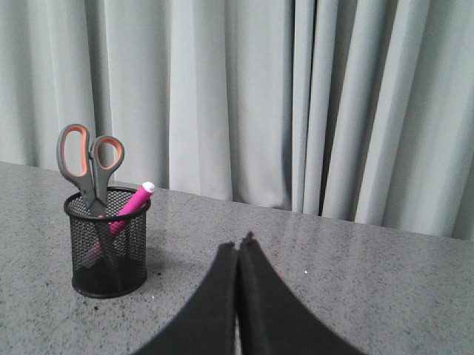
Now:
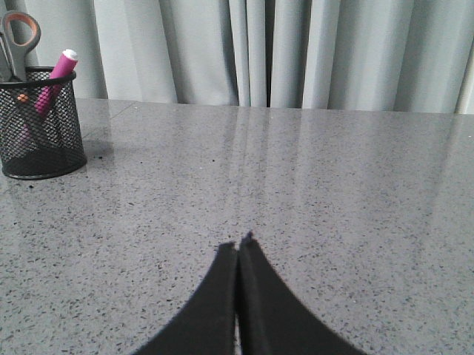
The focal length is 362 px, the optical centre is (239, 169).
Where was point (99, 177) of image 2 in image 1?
[156, 303]
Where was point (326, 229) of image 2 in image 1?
out of view
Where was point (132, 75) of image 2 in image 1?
[194, 171]
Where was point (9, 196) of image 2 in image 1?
[76, 318]
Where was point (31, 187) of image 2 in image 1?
[96, 308]
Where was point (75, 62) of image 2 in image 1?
[151, 192]
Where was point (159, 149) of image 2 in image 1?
hidden
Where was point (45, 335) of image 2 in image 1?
out of view
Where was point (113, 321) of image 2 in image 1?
out of view
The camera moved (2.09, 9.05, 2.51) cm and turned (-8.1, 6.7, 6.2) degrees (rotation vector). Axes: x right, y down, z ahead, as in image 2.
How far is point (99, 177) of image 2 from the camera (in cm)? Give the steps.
Same point in image 1: (156, 303)
Lens distortion: small
With the camera's turn undone = (156, 303) rotated by (8.1, -6.7, -6.2) degrees = (127, 261)
Shift in y = 261 - 177 = 84 px
Pixels from centre = 261 - 169 = 92 px
Depth = (focal length * move down - pixels from centre * move ahead) / shift = (362 * 9.05 - 92 * 2.51) / 84 = (3276.1 - 230.92) / 84 = 3045.18 / 84 = 36.3 cm
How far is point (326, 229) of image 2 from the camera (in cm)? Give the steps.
Same point in image 1: out of view, so can't triangulate
Depth by eye: about 29.2 cm
